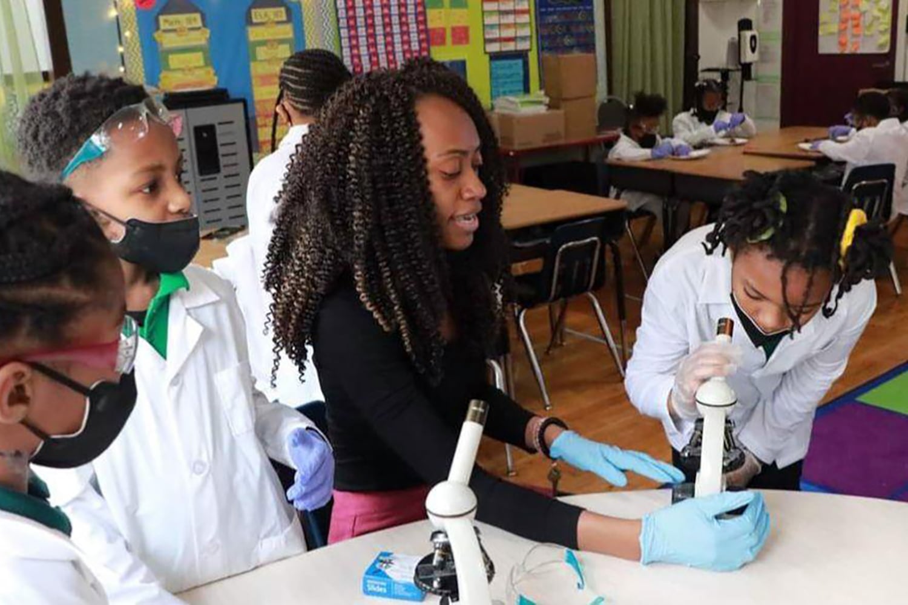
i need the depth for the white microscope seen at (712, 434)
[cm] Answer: Roughly 189.2 cm from the viewpoint.
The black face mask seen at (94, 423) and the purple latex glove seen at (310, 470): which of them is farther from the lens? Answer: the purple latex glove
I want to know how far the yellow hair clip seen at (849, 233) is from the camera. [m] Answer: I'd estimate 2.128 m.
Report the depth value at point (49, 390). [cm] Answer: Around 152.5 cm.
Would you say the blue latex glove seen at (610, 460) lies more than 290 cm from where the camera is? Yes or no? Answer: No.
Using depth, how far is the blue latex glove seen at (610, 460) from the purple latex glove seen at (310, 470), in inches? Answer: Around 17.9 in, point to point.
